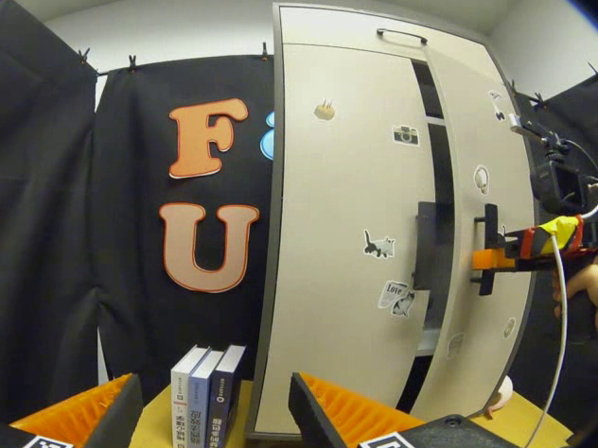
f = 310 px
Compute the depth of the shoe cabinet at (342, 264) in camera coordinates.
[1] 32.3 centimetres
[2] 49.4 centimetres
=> 2
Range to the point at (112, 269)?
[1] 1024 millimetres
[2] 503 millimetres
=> 1
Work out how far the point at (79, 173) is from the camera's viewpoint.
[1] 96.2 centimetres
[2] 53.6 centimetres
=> 1
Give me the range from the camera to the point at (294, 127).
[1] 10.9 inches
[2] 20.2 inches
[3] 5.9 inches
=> 2
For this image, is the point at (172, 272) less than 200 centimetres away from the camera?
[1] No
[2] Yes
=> 2
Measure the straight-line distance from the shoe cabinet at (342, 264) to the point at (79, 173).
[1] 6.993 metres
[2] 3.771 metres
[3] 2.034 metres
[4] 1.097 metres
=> 4
